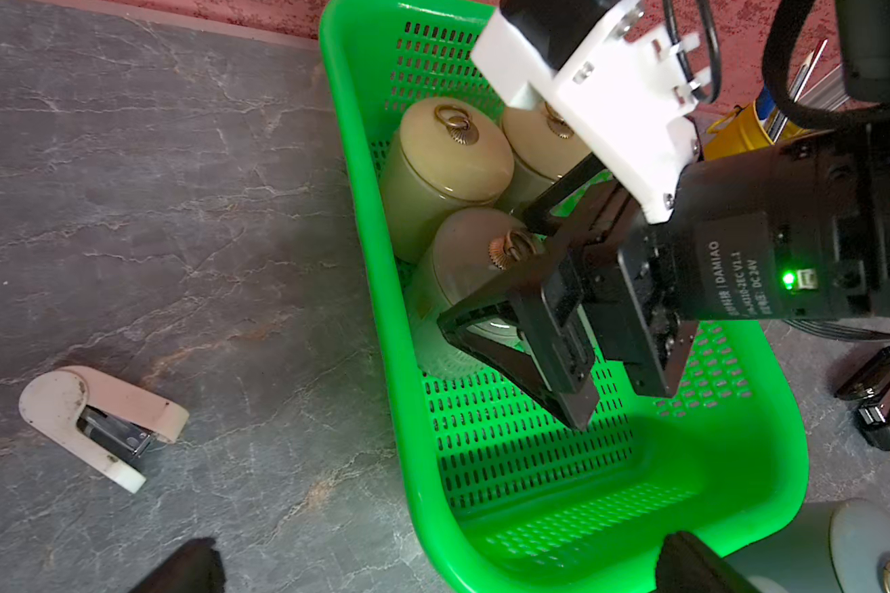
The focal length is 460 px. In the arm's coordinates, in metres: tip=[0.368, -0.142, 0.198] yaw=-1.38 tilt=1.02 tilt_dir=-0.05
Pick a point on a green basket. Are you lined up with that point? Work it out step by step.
Green basket: at (546, 509)
Where the gripper would land if it went straight down: (316, 565)
Gap right in the picture ≈ 0.144 m
Gap up in the picture ≈ 0.030 m
Picture right, in the arm's axes = (cos(yaw), sin(yaw)) = (cos(-1.38), sin(-1.38)) = (0.190, -0.982)
Picture up, in the arm's axes = (-sin(yaw), cos(yaw)) = (0.982, 0.190)
Move = gap right * picture right + gap up * picture up = 0.144 * (0.190, -0.982) + 0.030 * (0.982, 0.190) = (0.057, -0.136) m
Goal = tip + move = (0.368, -0.142) + (0.057, -0.136) = (0.425, -0.278) m
Length of the move = sqrt(0.057^2 + (-0.136)^2) = 0.147 m
Lined up (within 0.02 m)? 0.147 >= 0.02, so no
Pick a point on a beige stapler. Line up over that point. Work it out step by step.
Beige stapler: at (94, 413)
Where the gripper would land if it went straight down: (316, 565)
Gap right in the picture ≈ -0.118 m
Gap up in the picture ≈ 0.062 m
Picture right, in the arm's axes = (cos(yaw), sin(yaw)) = (cos(-1.38), sin(-1.38)) = (0.190, -0.982)
Picture up, in the arm's axes = (-sin(yaw), cos(yaw)) = (0.982, 0.190)
Move = gap right * picture right + gap up * picture up = -0.118 * (0.190, -0.982) + 0.062 * (0.982, 0.190) = (0.038, 0.128) m
Goal = tip + move = (0.368, -0.142) + (0.038, 0.128) = (0.406, -0.014) m
Length of the move = sqrt(0.038^2 + 0.128^2) = 0.134 m
Lined up to begin with (within 0.02 m)? 0.134 >= 0.02, so no
